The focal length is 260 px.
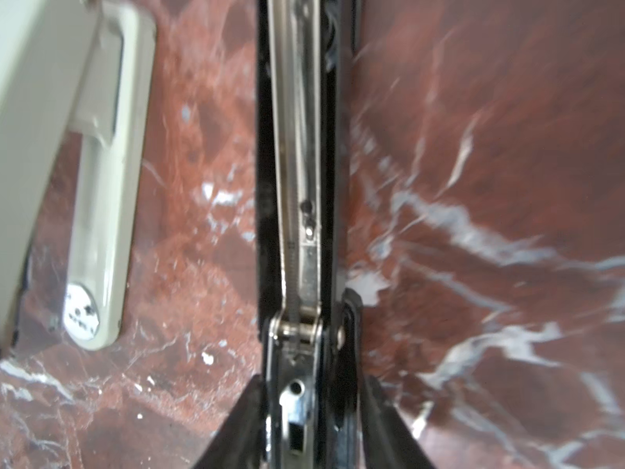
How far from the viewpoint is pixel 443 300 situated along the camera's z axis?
0.088 m

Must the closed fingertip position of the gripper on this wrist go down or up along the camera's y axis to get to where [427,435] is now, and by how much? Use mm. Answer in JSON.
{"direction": "down", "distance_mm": 18}

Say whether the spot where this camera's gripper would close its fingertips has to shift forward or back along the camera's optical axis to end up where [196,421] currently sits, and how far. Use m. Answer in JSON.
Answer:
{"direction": "forward", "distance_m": 0.038}

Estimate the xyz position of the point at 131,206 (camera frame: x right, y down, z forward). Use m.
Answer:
(-0.084, -0.012, 0.122)

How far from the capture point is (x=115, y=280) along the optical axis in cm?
12.7

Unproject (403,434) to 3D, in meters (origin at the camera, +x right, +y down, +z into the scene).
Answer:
(0.023, 0.047, 0.066)

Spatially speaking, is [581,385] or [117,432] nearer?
[581,385]

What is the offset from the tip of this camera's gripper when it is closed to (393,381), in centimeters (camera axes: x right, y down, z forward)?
(3.2, 0.0, 0.3)

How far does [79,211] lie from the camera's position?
0.378 feet

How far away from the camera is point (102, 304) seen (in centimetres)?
12.9

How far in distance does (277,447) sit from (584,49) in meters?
0.136

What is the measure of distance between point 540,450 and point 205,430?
13.7 centimetres

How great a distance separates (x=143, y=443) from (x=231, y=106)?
0.575 feet

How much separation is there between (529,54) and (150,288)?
165mm

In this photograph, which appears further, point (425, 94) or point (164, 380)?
point (164, 380)

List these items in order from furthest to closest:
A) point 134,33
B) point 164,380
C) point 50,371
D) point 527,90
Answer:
point 50,371, point 164,380, point 134,33, point 527,90

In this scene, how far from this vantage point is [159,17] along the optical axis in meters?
0.106

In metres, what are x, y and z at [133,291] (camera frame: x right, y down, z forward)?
(-0.091, 0.027, 0.133)

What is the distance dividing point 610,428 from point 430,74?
112 mm

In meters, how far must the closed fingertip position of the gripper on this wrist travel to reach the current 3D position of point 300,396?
0.015

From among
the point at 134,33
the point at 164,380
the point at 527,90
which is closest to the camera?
the point at 527,90

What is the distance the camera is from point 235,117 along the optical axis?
102mm

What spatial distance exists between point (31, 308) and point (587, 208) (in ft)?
0.889

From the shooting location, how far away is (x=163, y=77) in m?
0.110

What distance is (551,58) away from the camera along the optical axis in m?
0.071

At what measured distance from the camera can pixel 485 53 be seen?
0.248 ft

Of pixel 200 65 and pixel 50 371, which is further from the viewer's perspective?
pixel 50 371
